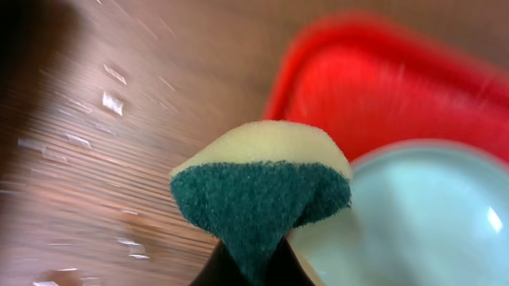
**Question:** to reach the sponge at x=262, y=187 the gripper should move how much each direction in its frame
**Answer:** Right by 3mm, then up by 34mm, then back by 17mm

